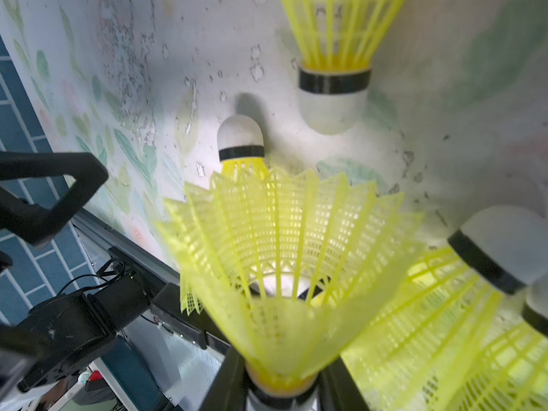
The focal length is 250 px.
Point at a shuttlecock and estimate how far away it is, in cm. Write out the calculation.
Position in the image: (239, 135)
Edge pixels: (218, 150), (263, 144)
Apparent size = sqrt((263 - 218)^2 + (150 - 144)^2) = 45 px
True size: about 2.5 cm
Depth = focal length * true size / apparent size = 250 * 2.5 / 45 = 13.9 cm
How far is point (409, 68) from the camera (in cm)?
9.6
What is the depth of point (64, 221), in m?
0.15
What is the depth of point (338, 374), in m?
0.07
